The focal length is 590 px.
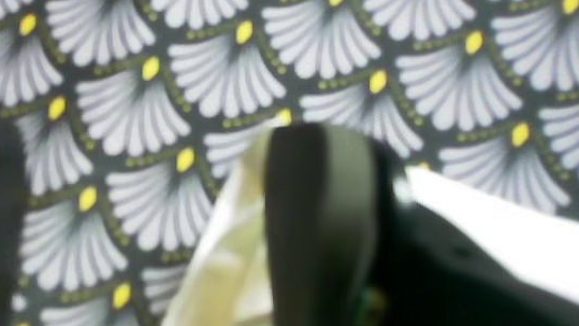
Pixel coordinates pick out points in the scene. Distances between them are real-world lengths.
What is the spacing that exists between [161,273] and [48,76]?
0.208 ft

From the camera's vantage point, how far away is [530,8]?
18.1 centimetres

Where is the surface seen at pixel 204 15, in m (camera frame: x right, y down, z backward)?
(-0.025, -0.041, -0.166)

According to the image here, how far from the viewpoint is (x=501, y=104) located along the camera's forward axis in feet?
0.571

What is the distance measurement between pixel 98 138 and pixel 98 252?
1.23 inches

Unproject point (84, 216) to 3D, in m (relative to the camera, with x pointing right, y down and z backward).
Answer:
(-0.055, 0.014, -0.149)

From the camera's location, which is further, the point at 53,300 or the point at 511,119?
the point at 511,119

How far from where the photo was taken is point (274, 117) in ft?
0.538

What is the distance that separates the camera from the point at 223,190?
0.157 meters

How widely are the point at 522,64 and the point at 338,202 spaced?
0.357 ft

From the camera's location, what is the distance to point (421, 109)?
0.171 metres

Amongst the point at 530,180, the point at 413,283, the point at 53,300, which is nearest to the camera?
the point at 413,283

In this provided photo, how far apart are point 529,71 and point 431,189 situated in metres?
0.043

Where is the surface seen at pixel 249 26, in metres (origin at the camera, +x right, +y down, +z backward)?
(-0.012, -0.038, -0.168)

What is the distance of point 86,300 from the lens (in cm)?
14.5

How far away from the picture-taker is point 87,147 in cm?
15.3

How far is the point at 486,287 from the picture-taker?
76mm

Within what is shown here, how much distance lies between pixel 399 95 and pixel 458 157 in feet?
0.074

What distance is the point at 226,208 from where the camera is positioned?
154 millimetres

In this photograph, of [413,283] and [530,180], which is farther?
[530,180]

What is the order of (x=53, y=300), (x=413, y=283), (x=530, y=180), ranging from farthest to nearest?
(x=530, y=180)
(x=53, y=300)
(x=413, y=283)

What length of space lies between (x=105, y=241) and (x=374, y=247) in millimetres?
87
